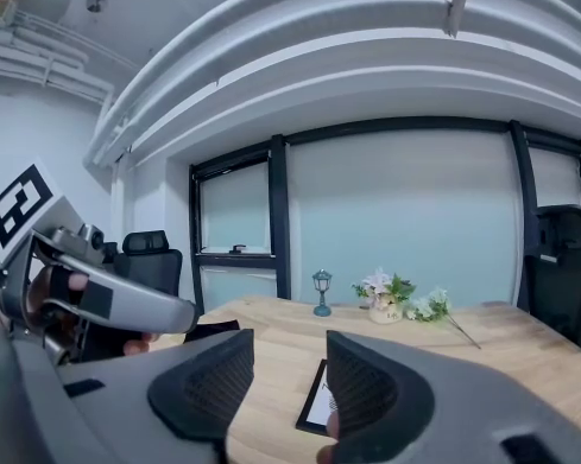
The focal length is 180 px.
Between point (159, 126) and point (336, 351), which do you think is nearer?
point (336, 351)

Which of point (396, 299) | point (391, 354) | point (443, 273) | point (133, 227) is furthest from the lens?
point (133, 227)

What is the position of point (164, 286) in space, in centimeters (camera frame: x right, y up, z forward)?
(-89.0, -37.7, 106.6)

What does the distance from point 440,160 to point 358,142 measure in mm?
526

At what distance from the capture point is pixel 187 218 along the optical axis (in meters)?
1.51

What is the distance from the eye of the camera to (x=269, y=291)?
4.215 feet

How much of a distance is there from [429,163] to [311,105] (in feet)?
2.53

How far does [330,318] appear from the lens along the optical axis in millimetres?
644

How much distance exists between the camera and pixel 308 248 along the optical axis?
47.57 inches

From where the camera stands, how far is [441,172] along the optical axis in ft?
2.89

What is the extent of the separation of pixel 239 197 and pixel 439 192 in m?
1.39

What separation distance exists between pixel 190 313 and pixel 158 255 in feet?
4.47

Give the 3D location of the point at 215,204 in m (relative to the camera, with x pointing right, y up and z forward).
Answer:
(-0.661, 0.248, 1.508)

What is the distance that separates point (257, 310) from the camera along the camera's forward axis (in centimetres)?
74.8

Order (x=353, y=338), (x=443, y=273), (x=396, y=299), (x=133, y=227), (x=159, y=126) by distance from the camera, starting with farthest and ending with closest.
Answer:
(x=133, y=227) → (x=159, y=126) → (x=443, y=273) → (x=396, y=299) → (x=353, y=338)

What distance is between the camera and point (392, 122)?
93.8 centimetres

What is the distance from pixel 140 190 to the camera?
1513 millimetres

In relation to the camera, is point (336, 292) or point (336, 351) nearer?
point (336, 351)

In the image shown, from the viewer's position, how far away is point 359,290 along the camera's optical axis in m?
0.63

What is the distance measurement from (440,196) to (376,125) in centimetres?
57.9

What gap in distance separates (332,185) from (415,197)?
520 millimetres

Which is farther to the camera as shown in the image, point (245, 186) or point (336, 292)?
point (245, 186)

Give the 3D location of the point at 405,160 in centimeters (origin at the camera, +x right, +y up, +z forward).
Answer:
(70.6, 44.5, 96.5)
